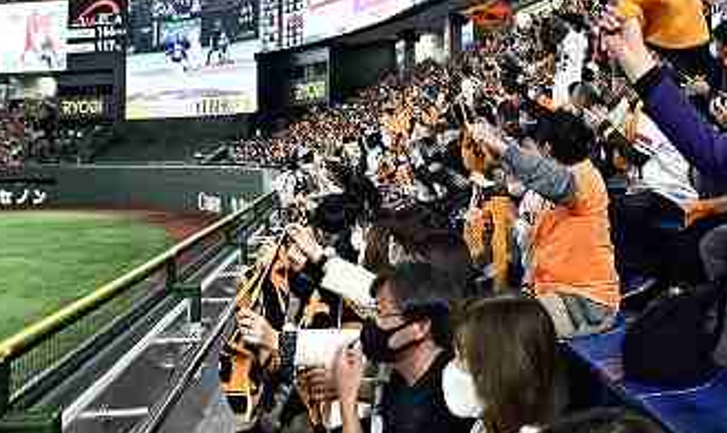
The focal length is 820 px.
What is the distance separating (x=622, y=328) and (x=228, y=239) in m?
8.28

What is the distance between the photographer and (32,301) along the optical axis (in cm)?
1326

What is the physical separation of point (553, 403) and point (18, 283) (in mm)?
14161

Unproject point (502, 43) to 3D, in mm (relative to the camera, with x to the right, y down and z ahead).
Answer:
(3419, -4230, 19495)

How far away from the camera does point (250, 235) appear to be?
38.8ft

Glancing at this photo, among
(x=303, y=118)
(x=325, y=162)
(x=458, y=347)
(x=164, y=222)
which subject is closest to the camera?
(x=458, y=347)

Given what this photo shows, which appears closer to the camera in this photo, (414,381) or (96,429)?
(414,381)

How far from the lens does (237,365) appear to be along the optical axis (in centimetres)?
470

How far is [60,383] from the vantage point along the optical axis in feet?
15.1

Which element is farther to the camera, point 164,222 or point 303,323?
point 164,222

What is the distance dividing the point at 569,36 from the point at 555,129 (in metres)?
2.26

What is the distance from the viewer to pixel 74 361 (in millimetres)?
4887

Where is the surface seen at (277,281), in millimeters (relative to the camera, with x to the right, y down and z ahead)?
(-453, 359, 4917)

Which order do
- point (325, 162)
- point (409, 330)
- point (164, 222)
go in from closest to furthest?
1. point (409, 330)
2. point (325, 162)
3. point (164, 222)

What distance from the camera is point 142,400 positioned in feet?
18.3

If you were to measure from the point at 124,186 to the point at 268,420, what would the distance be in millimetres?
26076

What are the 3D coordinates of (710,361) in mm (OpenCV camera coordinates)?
(1240, 521, 2808)

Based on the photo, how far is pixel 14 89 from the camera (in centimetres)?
4608

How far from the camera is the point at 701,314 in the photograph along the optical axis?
9.35ft

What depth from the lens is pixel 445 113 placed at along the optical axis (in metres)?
9.64

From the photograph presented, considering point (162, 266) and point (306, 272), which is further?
point (162, 266)

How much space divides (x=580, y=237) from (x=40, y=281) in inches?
509

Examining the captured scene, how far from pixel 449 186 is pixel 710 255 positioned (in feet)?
13.9
